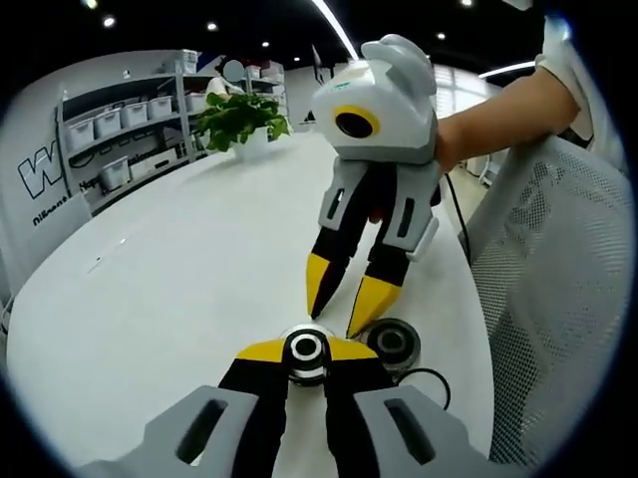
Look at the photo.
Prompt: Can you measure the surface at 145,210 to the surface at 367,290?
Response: 60.6cm

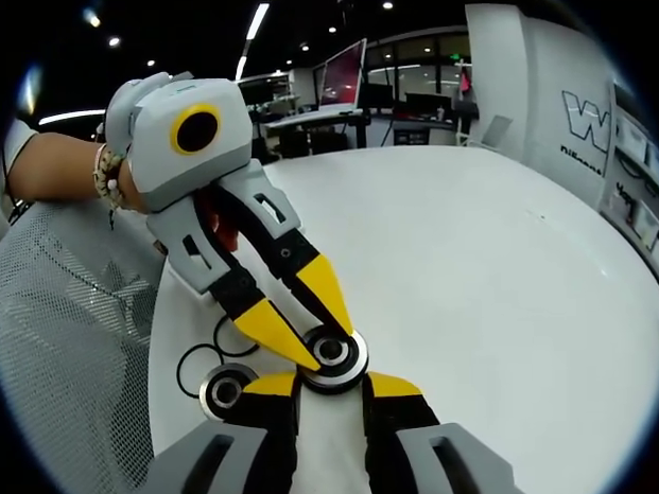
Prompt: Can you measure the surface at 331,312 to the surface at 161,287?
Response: 19.9cm

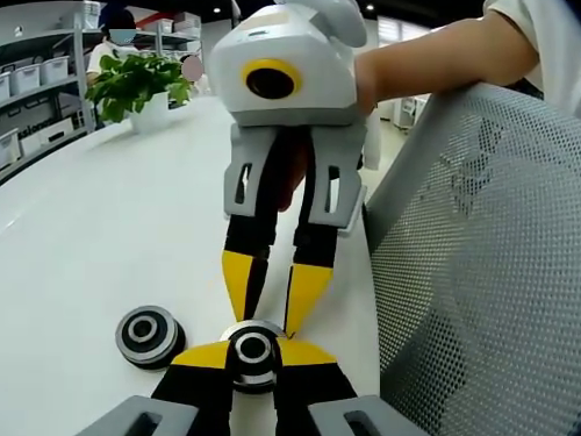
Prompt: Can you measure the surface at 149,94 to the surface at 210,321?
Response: 73.4cm

